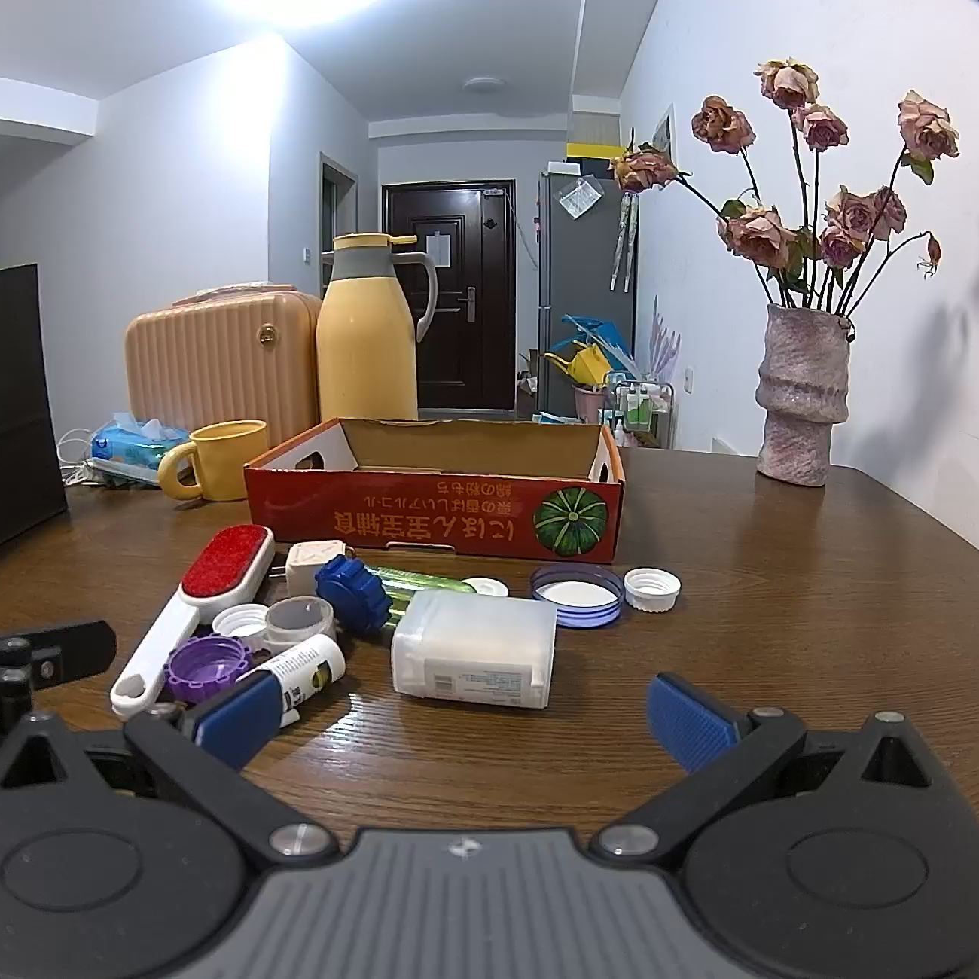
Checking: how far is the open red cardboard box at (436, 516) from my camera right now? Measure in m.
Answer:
0.452 m
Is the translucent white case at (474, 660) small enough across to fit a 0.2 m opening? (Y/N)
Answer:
Y
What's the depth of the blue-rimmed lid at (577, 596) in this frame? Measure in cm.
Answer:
39.5 cm
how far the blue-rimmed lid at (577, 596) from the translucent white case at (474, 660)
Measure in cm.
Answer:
14.2 cm
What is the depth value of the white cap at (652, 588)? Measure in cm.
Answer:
37.9 cm
